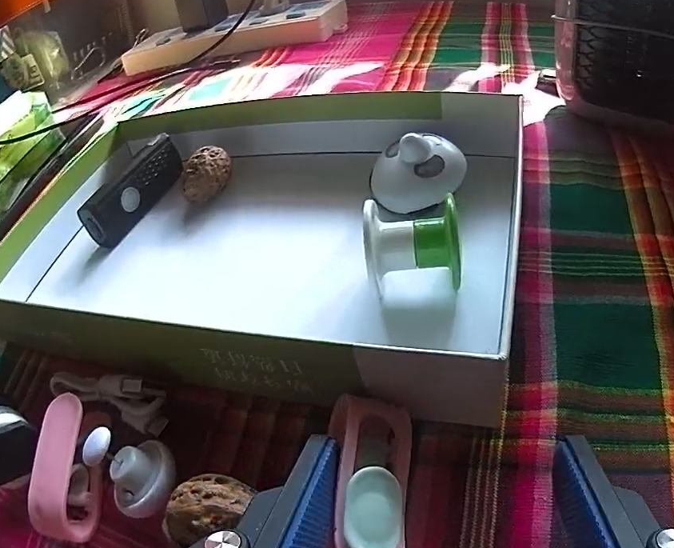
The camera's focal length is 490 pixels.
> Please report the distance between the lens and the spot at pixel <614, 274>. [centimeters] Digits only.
16.3
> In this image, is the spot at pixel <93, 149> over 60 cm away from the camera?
no
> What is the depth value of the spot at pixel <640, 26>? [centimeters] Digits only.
18.4
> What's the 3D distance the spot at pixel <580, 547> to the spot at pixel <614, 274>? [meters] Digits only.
0.117
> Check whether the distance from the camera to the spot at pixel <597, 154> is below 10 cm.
no
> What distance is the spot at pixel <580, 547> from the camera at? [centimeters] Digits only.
7.7
